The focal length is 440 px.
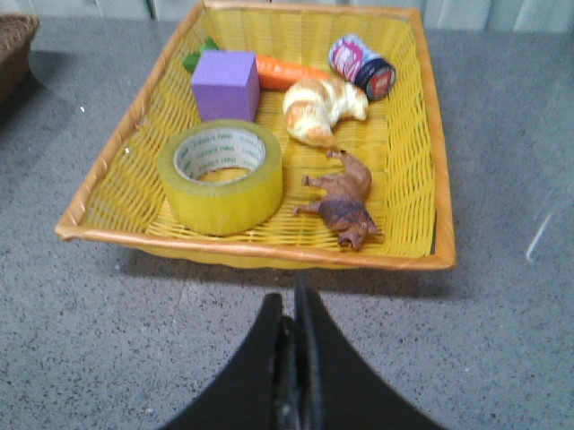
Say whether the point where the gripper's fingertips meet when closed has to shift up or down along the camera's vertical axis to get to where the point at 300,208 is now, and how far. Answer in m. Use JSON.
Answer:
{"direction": "up", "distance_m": 0.029}

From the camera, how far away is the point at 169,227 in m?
0.40

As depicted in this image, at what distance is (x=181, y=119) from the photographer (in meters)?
0.48

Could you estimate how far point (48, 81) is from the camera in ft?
1.93

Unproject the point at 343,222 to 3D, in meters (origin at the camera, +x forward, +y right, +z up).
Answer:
(0.363, 0.049, -0.015)

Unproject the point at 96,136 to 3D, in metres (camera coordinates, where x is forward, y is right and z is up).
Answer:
(0.504, -0.213, 0.077)

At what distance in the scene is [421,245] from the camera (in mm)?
336

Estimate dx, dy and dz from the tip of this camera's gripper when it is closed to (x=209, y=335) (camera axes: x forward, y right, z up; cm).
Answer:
(21.9, -6.0, -6.7)

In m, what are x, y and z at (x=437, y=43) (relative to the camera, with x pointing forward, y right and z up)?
(0.652, 0.224, 0.236)

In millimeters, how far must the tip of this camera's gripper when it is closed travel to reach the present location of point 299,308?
17

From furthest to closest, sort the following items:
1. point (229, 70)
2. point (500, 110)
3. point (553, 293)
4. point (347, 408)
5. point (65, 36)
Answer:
point (65, 36) > point (500, 110) > point (229, 70) > point (553, 293) > point (347, 408)

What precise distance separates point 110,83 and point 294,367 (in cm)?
57.0

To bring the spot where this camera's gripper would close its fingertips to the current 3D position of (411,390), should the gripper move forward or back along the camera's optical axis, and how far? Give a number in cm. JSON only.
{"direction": "forward", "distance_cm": 18.9}

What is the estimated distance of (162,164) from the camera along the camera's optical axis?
1.265 ft

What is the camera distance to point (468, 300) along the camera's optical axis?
1.157ft

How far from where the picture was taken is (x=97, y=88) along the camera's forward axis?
22.61 inches

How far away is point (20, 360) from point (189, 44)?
1.228ft

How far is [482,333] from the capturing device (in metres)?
0.33

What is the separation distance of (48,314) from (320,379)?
0.34m

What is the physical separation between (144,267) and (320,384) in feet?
1.09

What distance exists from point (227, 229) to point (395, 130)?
21.5 centimetres

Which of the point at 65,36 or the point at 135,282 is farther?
the point at 65,36

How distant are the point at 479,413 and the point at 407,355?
5.6 cm

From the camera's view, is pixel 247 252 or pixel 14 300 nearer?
pixel 247 252

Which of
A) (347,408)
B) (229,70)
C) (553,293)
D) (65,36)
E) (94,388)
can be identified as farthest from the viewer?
(65,36)

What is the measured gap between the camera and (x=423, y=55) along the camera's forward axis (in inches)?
19.12

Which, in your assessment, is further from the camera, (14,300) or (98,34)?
(98,34)
